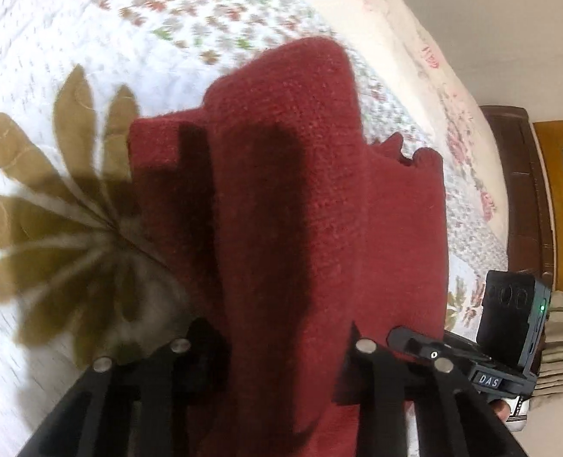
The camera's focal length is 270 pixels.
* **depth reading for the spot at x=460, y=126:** 65 cm
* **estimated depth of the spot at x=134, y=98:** 9 cm
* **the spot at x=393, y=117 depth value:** 30 cm
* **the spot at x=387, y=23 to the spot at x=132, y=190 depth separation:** 29 cm
